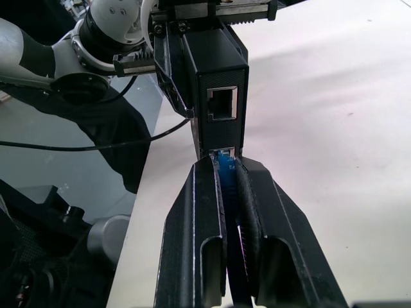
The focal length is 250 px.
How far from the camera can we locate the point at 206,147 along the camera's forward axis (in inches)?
4.16

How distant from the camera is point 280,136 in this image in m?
0.265

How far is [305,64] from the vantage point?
1.096ft

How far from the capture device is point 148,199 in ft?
0.929

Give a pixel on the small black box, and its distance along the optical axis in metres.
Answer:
(222, 96), 0.098 metres

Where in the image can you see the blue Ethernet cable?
[225, 161]

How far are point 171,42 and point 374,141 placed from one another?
0.651 feet

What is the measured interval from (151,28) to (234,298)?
0.122 m

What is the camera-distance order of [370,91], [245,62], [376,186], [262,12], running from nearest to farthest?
[245,62] → [262,12] → [376,186] → [370,91]

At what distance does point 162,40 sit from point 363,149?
0.636ft

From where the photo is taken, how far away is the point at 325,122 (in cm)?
25.5

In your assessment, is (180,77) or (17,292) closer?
(180,77)

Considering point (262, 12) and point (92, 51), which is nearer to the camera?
point (262, 12)

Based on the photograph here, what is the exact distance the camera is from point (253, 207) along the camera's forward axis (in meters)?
0.065

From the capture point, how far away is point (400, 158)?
19.9cm

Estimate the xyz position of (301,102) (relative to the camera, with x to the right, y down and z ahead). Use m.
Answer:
(0.112, -0.058, 0.287)

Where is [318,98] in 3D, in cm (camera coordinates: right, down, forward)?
(13.0, -6.1, 28.2)

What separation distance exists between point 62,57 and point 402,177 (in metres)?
0.338

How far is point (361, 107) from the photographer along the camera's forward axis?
249mm
